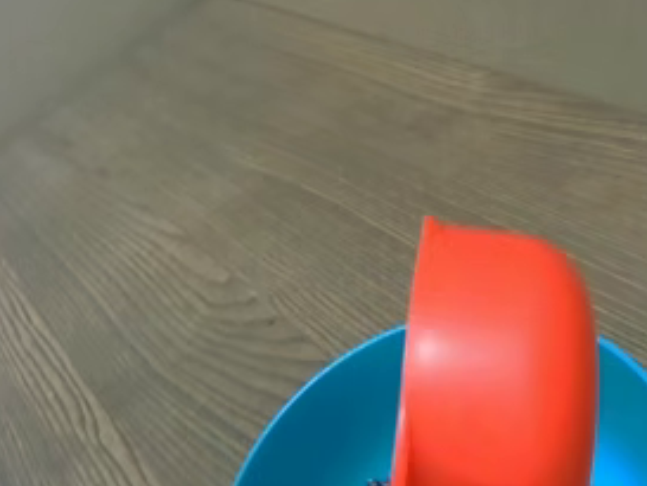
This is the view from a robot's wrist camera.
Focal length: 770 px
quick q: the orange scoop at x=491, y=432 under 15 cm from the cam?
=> yes
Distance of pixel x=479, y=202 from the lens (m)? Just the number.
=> 0.502
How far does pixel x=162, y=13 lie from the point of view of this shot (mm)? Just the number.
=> 940
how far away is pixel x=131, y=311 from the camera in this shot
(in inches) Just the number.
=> 22.8
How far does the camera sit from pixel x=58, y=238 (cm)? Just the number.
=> 70.5
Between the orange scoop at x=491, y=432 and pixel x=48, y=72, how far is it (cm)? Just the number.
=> 88.9
